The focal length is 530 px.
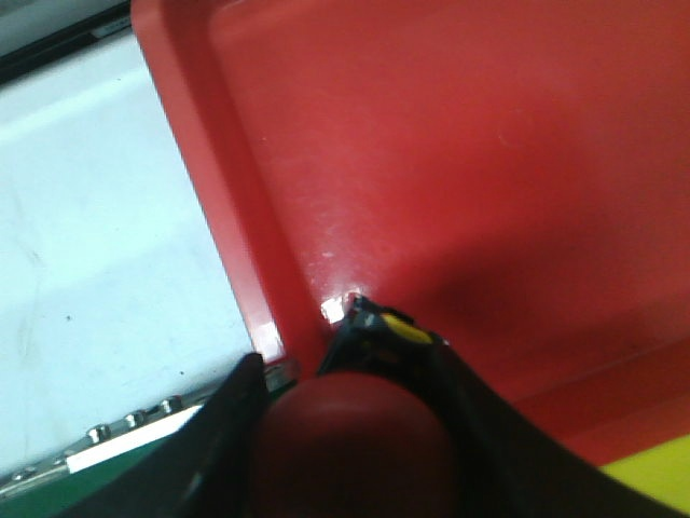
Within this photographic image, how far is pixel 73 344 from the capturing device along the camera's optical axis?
0.256 metres

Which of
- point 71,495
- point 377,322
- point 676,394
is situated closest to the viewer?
point 377,322

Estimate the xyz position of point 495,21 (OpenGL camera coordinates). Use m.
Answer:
(0.070, 0.102, -0.242)

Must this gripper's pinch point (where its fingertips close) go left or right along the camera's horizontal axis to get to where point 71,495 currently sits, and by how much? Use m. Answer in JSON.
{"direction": "left", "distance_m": 0.092}

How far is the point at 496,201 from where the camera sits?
23.8 centimetres

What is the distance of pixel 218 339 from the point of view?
0.248 metres

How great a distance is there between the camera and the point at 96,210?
258mm

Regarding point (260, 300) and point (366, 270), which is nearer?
point (260, 300)

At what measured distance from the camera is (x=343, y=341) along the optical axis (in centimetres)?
10.6

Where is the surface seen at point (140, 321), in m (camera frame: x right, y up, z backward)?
(-0.095, -0.035, -0.253)

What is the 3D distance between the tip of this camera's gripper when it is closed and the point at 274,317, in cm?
10.1

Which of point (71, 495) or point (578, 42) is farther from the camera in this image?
point (578, 42)

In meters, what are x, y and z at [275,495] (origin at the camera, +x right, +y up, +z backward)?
(-0.011, -0.041, -0.087)

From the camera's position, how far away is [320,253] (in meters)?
0.244

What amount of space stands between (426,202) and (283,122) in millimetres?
77

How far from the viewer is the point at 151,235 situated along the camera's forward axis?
0.255 metres

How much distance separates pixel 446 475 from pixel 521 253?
0.535ft

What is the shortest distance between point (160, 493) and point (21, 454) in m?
0.240

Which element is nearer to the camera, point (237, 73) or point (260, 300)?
point (260, 300)

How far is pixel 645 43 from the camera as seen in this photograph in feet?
0.771

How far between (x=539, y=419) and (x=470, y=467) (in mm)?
147

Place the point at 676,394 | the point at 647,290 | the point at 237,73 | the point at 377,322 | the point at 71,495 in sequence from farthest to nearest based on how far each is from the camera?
the point at 237,73 → the point at 647,290 → the point at 676,394 → the point at 71,495 → the point at 377,322

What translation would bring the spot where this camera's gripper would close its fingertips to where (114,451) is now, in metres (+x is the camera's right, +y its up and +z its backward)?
(-0.078, -0.036, -0.060)

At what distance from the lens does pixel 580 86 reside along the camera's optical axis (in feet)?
0.778

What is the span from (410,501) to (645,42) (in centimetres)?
23.3

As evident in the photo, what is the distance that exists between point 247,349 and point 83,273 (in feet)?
0.289

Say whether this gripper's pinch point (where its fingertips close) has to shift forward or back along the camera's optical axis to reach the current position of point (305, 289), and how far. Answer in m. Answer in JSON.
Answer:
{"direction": "forward", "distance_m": 0.124}
